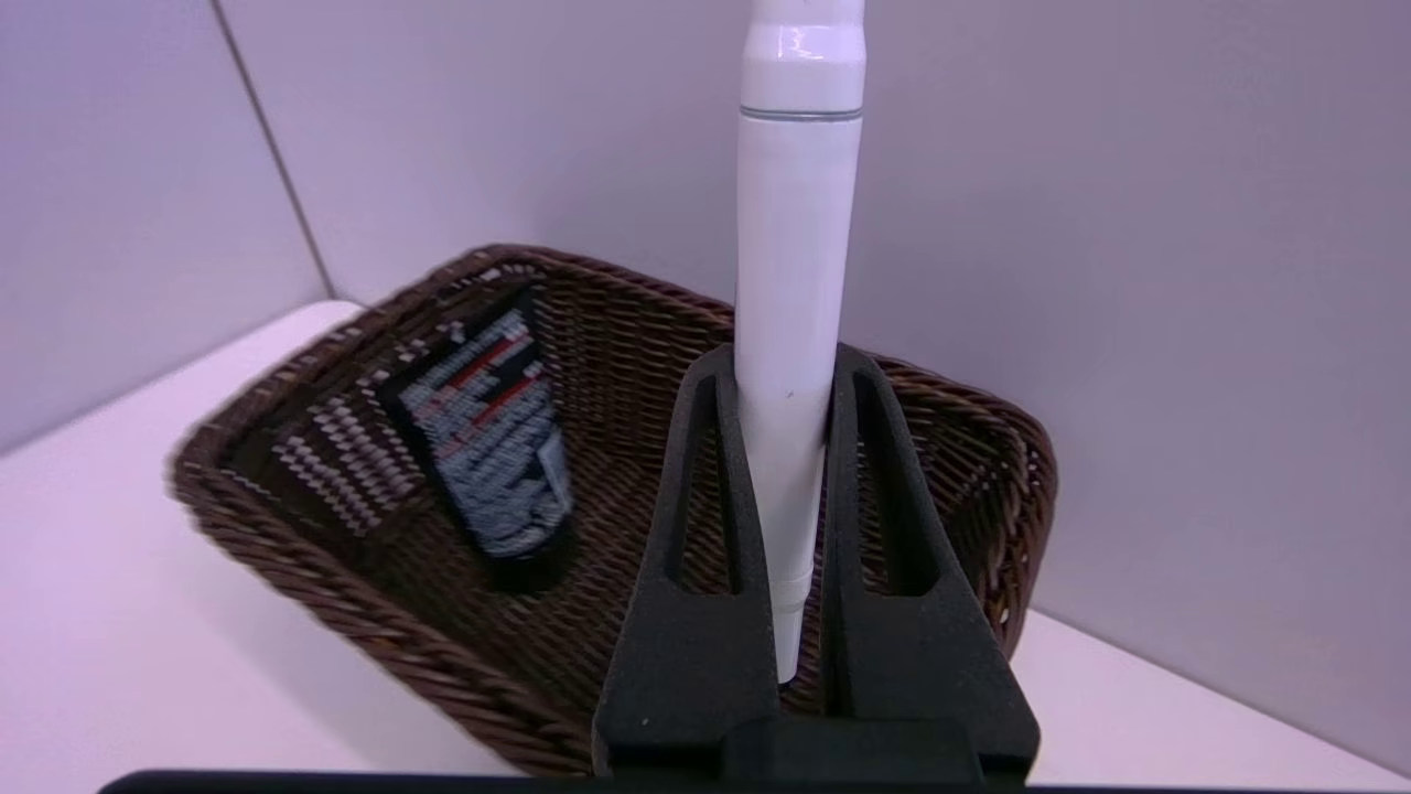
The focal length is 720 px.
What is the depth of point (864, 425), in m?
0.104
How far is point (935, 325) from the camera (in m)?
0.277
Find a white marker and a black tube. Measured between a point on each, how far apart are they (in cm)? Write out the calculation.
White marker: at (797, 220), depth ~ 9.0 cm
Black tube: at (484, 441), depth ~ 27.5 cm
Gap in the image plane ~ 10.5 cm
Depth gap = 27.5 - 9.0 = 18.5 cm
Distance = sqrt(gap in the image plane**2 + depth gap**2) = sqrt(10.5**2 + 18.5**2) = 21.3 cm
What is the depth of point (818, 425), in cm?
10.6
